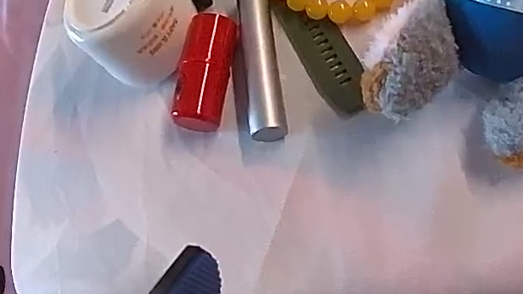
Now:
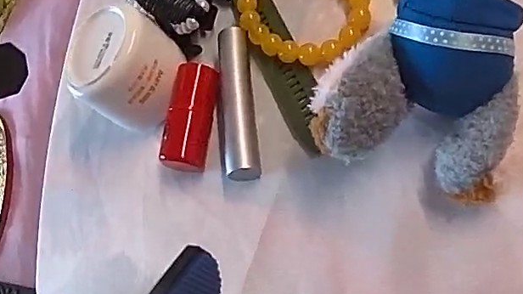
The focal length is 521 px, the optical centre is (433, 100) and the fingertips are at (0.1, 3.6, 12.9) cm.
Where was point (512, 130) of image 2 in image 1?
out of view
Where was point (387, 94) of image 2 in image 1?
[443, 53]
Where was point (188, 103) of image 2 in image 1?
[205, 55]
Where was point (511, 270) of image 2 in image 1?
out of view
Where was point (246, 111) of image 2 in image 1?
[270, 67]
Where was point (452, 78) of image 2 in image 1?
[508, 41]
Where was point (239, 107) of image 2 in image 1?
[262, 62]
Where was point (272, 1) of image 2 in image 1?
out of view
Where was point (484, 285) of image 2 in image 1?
out of view
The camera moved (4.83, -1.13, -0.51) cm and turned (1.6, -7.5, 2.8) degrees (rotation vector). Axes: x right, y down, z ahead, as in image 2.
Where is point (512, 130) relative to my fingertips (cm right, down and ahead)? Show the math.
Match in image 1: out of view, so can't triangulate
Depth by eye ≈ 20.7 cm
Right of the camera = (x - centre x) · depth / focal length = (512 - 433) · 20.7 / 521 = 3.1 cm
Down from the camera = (y - centre y) · depth / focal length = (130 - 100) · 20.7 / 521 = 1.2 cm
Offset = (right, down, depth) - fingertips = (3.1, 1.2, 20.7) - (0.1, 3.6, 12.9) = (3.0, -2.4, 7.8) cm
If I closed now, would that point be between the fingertips? no
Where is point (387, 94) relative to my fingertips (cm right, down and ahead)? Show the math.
Match in image 1: (443, 53)
Lens distortion: small
Without the rotation = (443, 53) rotated by (-1.6, 7.5, -2.8) degrees = (510, 65)
Parallax in x = 510 - 387 = 123 px
Pixels from centre = 510 - 433 = 77 px
Depth = (focal length · move right - pixels from centre · move ahead) / parallax = (521 · 4.83 - 77 · (-0.51)) / 123 = (2516.43 - (-39.27)) / 123 = 2555.7 / 123 = 20.8 cm
Right of the camera = (x - centre x) · depth / focal length = (387 - 433) · 20.8 / 521 = -1.8 cm
Down from the camera = (y - centre y) · depth / focal length = (94 - 100) · 20.8 / 521 = -0.2 cm
Offset = (right, down, depth) - fingertips = (-1.8, -0.2, 20.8) - (0.1, 3.6, 12.9) = (-1.9, -3.8, 7.9) cm
If I closed now, would that point be between the fingertips? no
